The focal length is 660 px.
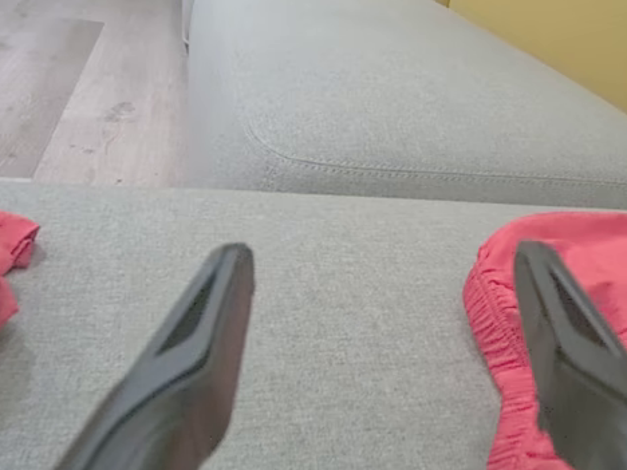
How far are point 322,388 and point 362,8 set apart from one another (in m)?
0.980

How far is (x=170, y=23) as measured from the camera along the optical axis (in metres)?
2.349

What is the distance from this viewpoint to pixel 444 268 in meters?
0.349

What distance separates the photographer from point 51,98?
1561 mm

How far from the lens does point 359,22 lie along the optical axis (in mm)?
994

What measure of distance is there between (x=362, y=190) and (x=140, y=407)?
528 millimetres

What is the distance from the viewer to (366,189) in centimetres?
59.8

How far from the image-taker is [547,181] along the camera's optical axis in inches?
25.30

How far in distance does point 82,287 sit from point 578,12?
1.029 metres

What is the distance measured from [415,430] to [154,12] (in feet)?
8.115

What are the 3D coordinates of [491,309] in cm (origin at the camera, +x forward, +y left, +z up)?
(27.8, -7.7, -3.3)

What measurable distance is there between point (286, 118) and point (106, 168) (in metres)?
0.715

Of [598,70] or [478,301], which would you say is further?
[598,70]

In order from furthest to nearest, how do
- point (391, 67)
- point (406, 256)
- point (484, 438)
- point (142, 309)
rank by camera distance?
point (391, 67)
point (406, 256)
point (142, 309)
point (484, 438)

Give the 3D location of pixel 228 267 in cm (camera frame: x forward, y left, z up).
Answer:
(10.1, 1.2, -0.5)

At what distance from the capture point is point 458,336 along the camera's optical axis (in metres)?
0.293

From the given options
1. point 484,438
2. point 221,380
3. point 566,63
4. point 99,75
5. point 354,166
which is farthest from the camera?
point 99,75

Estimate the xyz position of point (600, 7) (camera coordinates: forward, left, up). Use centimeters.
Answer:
(100.7, -46.8, 37.1)

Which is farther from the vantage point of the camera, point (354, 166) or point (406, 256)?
point (354, 166)

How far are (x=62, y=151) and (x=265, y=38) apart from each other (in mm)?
612

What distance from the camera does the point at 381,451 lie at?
23.0cm

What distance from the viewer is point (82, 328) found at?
0.897 ft

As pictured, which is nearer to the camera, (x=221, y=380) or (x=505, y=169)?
(x=221, y=380)
